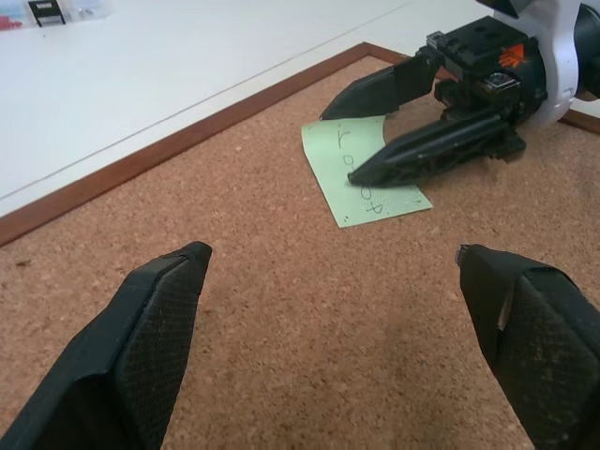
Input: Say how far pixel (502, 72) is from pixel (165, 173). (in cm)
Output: Just about 18.3 cm.
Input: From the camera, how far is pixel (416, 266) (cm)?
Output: Around 15.9 cm.
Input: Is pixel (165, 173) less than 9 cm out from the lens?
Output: Nope
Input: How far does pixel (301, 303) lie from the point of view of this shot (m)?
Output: It's roughly 0.146 m from the lens.
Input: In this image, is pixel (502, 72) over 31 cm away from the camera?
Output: Nope
